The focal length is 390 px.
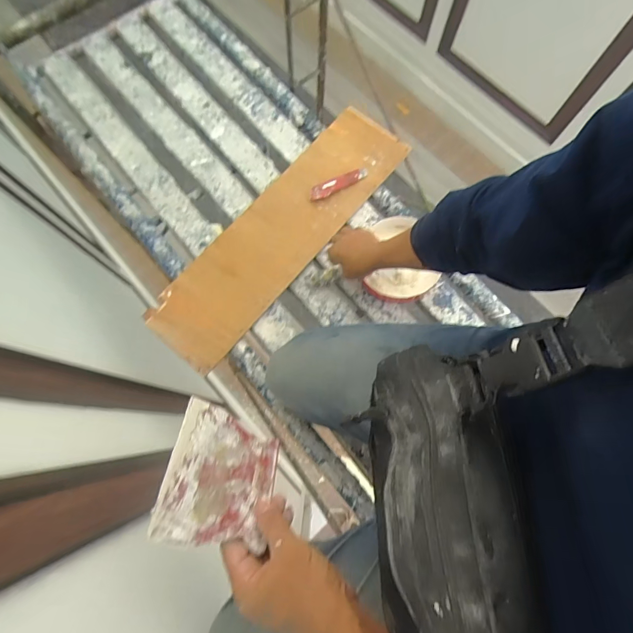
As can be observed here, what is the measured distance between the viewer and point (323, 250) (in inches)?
32.76

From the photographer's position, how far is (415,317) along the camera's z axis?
0.806 metres

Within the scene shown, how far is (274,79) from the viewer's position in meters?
0.931

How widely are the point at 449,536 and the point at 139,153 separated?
37.56 inches

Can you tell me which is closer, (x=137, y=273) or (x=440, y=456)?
(x=440, y=456)

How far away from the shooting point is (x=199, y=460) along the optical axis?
0.357m

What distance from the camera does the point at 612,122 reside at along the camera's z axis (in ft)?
0.768

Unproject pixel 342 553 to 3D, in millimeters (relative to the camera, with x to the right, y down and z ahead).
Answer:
(30, 265, 432)

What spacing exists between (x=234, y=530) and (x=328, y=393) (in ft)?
0.814

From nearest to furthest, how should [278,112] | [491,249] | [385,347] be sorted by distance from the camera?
[491,249] < [385,347] < [278,112]

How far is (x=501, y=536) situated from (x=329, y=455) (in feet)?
1.733

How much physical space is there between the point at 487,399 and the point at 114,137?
39.41 inches

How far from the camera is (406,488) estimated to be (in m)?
0.250

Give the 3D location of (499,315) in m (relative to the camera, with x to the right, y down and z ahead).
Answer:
(0.381, -0.002, 0.807)

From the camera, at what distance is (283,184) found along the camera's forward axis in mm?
869

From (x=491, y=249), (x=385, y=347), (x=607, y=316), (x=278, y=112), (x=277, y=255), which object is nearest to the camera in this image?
(x=607, y=316)

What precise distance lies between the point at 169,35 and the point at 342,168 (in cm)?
60.2

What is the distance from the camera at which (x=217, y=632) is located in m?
0.407

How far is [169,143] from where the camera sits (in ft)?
2.978

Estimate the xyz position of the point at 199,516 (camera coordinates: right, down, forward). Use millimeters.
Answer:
(-100, 172, 332)

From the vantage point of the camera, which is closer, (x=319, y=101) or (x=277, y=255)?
(x=277, y=255)

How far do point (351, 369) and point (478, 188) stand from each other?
0.285 metres

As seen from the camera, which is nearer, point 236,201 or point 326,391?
point 326,391
